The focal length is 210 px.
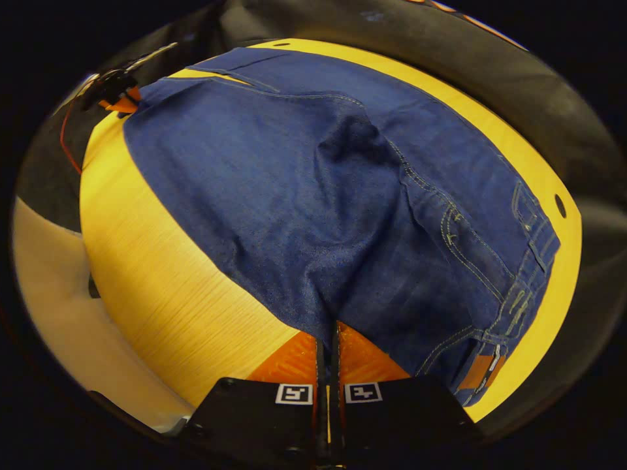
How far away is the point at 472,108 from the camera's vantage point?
0.866ft

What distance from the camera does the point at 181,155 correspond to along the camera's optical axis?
17.5 centimetres

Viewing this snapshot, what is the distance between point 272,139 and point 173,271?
6.59 inches

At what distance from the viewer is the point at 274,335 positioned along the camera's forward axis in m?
0.151

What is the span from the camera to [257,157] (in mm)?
171

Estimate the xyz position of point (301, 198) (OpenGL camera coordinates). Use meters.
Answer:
(-0.010, 0.032, -0.161)

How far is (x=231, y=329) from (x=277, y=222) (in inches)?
4.40

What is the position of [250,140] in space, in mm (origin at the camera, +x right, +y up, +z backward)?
(-61, 102, -175)

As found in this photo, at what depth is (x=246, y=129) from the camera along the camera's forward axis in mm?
177

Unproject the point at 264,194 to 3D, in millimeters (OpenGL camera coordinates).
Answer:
(-40, 38, -164)

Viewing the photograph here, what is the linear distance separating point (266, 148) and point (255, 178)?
3.6 cm

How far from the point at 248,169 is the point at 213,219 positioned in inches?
2.23

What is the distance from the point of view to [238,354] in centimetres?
14.7

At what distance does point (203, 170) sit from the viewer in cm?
17.1

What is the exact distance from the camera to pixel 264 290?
147 millimetres

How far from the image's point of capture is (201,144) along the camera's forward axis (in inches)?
6.91

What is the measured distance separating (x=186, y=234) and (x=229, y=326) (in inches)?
3.91
